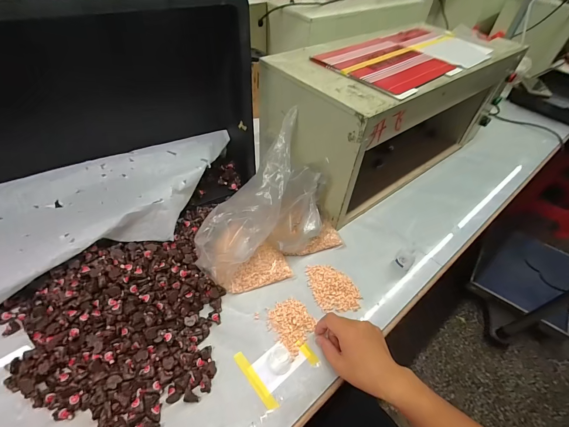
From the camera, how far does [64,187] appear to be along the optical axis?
1.811 feet

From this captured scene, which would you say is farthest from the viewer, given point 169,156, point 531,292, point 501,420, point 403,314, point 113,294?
point 531,292

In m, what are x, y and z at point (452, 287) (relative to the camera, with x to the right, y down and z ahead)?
(0.769, 0.342, 1.339)

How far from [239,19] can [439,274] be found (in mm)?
606

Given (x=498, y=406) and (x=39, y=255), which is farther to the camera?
(x=498, y=406)

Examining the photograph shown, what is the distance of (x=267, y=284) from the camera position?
553mm

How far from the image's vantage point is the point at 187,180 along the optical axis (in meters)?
0.587

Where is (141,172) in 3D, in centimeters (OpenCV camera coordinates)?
(-29.0, -8.3, 59.1)

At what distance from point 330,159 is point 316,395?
1.319 feet

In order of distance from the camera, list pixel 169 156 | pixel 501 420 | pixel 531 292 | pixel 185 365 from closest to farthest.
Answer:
pixel 185 365, pixel 169 156, pixel 501 420, pixel 531 292

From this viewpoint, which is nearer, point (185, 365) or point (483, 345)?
point (185, 365)

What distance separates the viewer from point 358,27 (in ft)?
3.015

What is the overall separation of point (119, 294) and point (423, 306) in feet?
4.066

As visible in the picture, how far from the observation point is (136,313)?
18.55 inches

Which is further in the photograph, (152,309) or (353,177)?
(353,177)

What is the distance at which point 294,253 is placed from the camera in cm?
59.4

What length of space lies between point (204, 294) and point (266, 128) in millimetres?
393

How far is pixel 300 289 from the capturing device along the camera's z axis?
0.550m

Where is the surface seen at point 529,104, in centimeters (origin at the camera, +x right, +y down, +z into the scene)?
(92.7, -41.3, 110.5)

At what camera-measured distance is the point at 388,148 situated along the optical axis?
85.4cm

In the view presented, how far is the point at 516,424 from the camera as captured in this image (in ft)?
3.358

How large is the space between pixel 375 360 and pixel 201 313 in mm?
296

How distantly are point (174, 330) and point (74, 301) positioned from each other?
0.167 meters
